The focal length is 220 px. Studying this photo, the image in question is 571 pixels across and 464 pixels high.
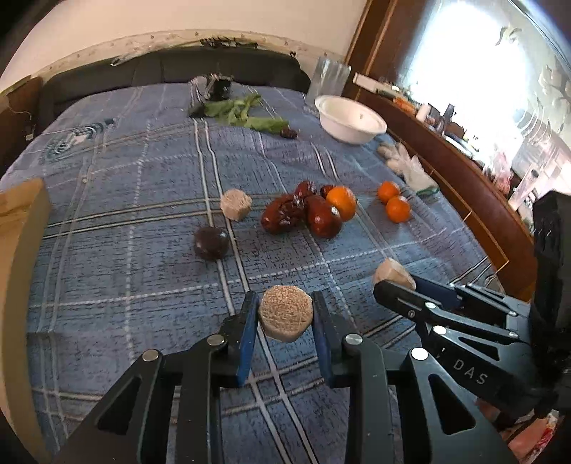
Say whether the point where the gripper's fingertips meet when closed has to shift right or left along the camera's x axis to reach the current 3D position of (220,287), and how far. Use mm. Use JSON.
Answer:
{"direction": "left", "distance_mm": 44}

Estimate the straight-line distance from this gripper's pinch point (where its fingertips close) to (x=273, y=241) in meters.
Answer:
0.064

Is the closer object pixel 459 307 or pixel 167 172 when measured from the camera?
pixel 459 307

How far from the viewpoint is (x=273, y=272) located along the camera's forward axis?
0.165 meters

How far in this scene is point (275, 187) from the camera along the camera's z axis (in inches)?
9.18

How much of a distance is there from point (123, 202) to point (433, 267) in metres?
0.342

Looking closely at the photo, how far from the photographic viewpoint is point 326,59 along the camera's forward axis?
0.373 metres

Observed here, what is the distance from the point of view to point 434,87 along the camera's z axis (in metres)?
0.700

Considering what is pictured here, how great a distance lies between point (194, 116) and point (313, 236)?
294 mm

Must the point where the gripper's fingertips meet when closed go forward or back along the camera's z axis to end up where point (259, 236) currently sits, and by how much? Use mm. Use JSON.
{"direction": "forward", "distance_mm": 53}

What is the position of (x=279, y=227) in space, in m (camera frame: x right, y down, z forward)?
(-0.004, -0.011, 0.182)

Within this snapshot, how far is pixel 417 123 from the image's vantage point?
0.624 m

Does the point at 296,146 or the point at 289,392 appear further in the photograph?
the point at 296,146

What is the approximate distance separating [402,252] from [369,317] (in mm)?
101

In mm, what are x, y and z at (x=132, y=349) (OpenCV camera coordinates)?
(-93, 67, 98)

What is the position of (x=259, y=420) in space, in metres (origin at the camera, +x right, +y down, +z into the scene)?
(-0.014, 0.103, 0.093)

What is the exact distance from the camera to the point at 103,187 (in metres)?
0.169

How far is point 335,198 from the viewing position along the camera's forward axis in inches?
8.10

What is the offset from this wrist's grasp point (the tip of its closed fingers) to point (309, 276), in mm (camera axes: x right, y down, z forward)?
(20, -6, 39)

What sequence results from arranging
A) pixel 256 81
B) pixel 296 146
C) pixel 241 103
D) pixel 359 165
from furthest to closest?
1. pixel 256 81
2. pixel 241 103
3. pixel 359 165
4. pixel 296 146

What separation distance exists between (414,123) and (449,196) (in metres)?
0.312

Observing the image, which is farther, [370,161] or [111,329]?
[370,161]

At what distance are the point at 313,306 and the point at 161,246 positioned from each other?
4.77 inches

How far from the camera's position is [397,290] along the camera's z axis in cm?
13.4

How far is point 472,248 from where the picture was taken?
0.881ft

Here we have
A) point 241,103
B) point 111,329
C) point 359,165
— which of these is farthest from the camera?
point 241,103

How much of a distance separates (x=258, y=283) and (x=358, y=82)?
117.2cm
